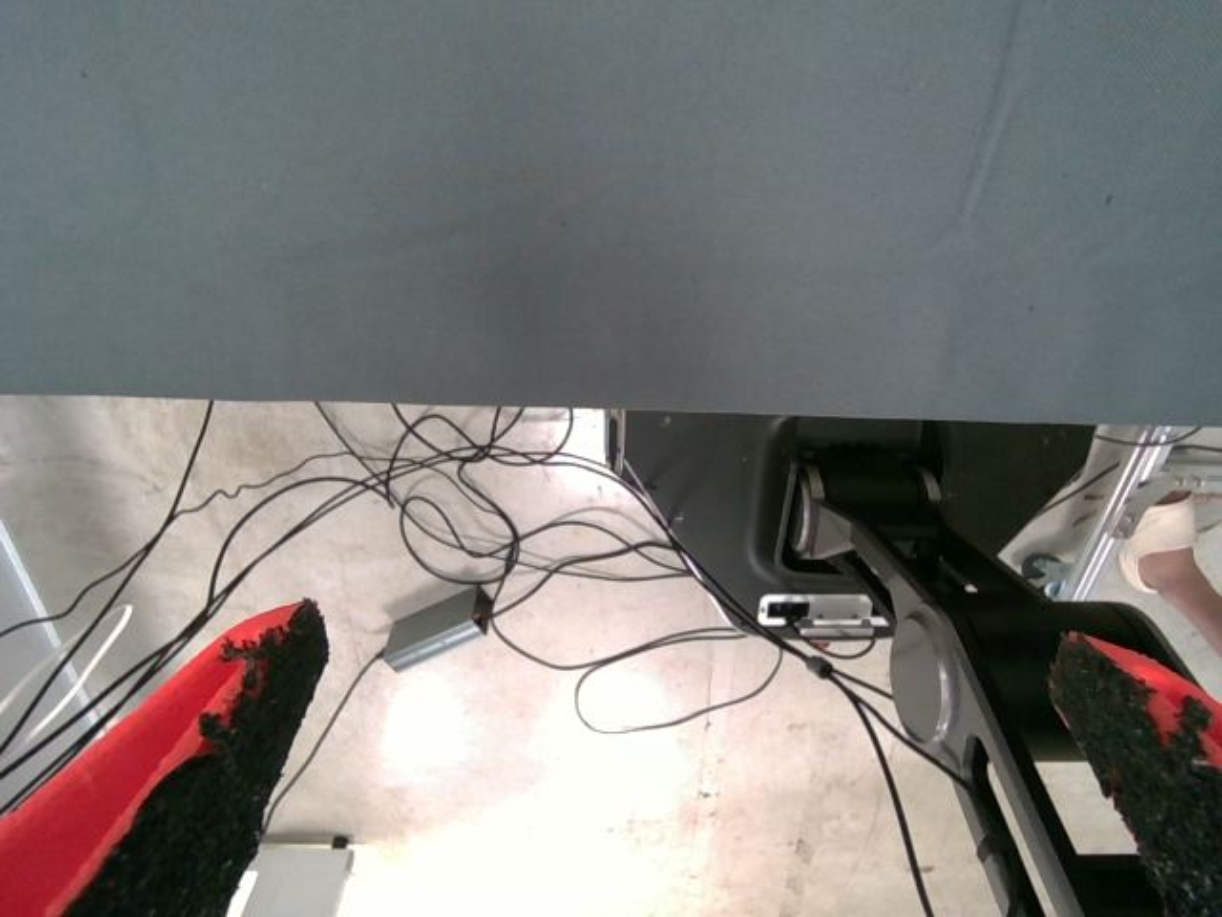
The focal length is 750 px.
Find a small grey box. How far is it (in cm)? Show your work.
Position in the image: (422, 635)
Endpoints: (385, 651), (491, 604)
Size in pixels = √((491 − 385)² + (651 − 604)²) = 116 px
Physical size ≈ 21.8 cm
Distance from the camera = focal length × physical size / size in pixels = 750 × 21.8 / 116 = 140.9 cm
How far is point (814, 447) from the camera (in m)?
0.948
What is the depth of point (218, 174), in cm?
21.7
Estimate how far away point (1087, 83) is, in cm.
21.4
